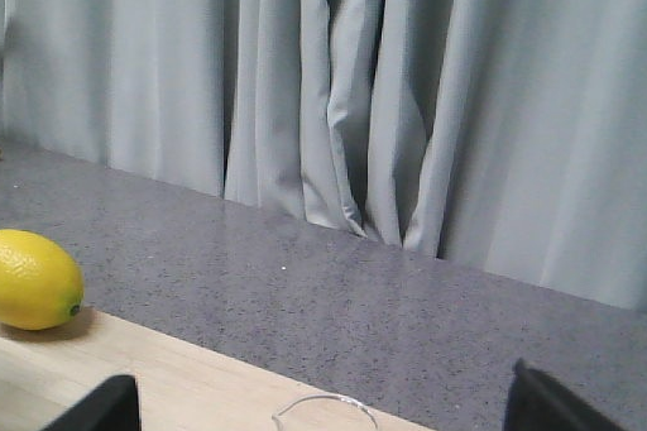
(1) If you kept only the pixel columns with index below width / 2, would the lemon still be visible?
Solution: yes
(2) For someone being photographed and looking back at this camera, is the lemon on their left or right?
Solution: right
